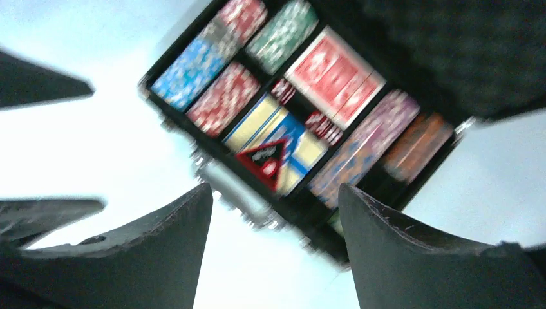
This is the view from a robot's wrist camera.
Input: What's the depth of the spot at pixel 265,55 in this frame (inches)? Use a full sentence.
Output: From the lens, the spot at pixel 265,55 is about 11 inches away.
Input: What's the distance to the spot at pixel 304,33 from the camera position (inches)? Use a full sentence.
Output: Looking through the camera, the spot at pixel 304,33 is about 11 inches away.
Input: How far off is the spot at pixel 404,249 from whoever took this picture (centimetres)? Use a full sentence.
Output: In this image, the depth of the spot at pixel 404,249 is roughly 7 centimetres.
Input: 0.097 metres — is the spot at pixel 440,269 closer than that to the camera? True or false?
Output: true
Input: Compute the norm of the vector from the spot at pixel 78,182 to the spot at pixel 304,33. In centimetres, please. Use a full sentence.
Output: The direct distance between the spot at pixel 78,182 and the spot at pixel 304,33 works out to 30 centimetres.
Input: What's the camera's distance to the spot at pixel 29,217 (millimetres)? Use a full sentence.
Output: In this image, the depth of the spot at pixel 29,217 is roughly 139 millimetres.
